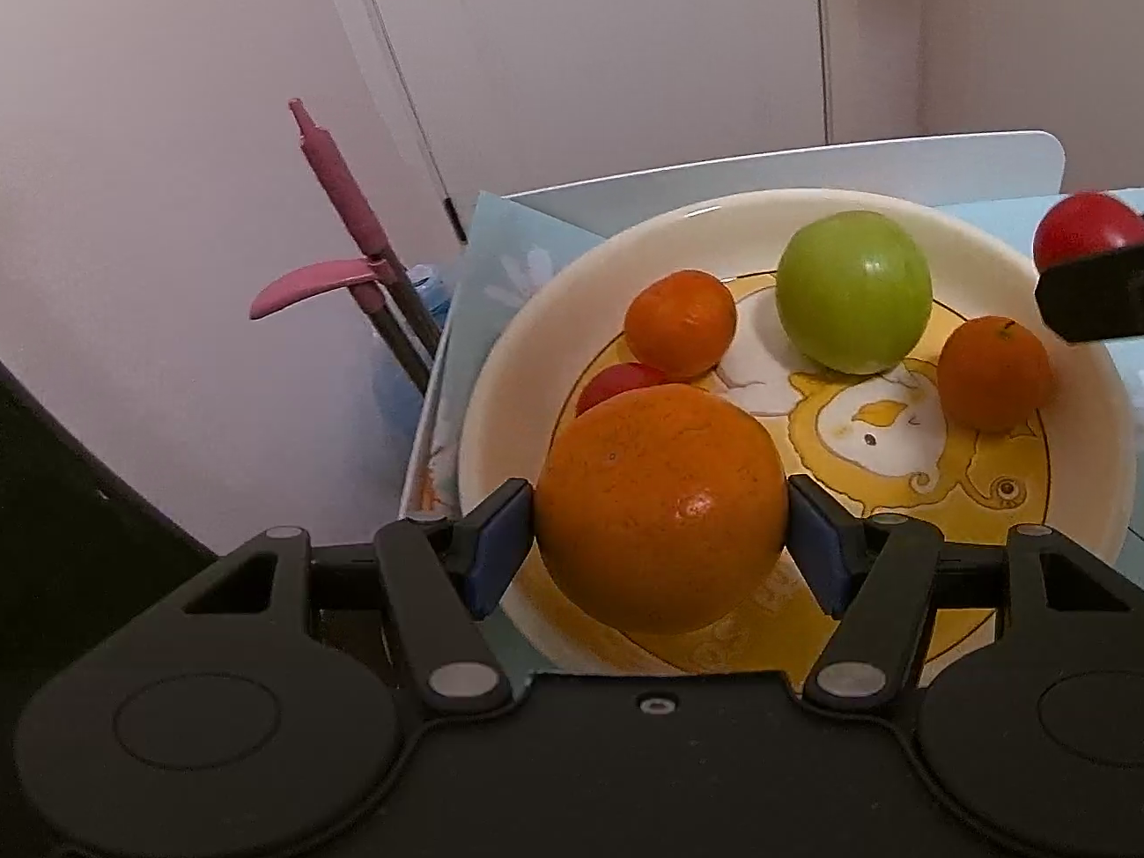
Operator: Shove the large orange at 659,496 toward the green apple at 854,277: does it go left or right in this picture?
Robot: Right.
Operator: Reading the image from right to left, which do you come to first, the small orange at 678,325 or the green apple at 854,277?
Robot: The green apple.
